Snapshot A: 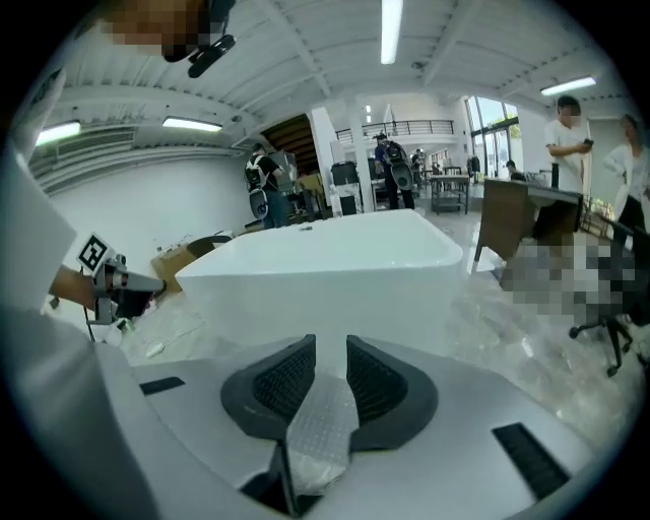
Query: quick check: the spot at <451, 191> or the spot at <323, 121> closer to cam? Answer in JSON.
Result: {"result": "spot at <451, 191>"}
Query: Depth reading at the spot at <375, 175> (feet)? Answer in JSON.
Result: {"result_ft": 9.6}
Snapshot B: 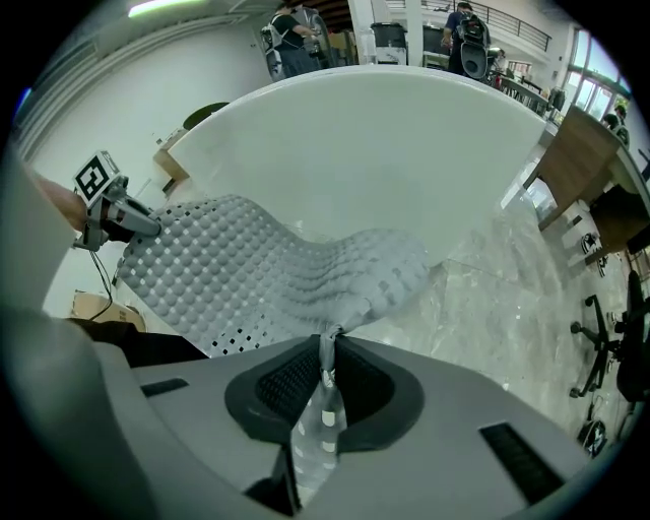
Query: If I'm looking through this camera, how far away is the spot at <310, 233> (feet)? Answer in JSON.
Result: {"result_ft": 2.4}
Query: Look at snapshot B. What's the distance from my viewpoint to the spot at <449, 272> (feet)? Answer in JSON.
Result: {"result_ft": 1.8}
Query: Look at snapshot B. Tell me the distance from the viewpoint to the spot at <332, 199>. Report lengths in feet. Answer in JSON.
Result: {"result_ft": 1.6}
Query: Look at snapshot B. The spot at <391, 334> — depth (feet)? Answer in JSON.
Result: {"result_ft": 1.7}
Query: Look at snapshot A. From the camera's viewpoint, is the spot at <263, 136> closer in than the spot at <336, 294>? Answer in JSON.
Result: {"result": false}
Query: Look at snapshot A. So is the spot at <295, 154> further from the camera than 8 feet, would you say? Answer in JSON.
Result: {"result": true}
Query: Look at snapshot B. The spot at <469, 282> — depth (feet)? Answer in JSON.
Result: {"result_ft": 1.7}
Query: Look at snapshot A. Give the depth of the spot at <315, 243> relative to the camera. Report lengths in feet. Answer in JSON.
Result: {"result_ft": 3.6}
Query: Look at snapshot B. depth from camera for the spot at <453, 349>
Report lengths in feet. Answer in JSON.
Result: {"result_ft": 1.4}
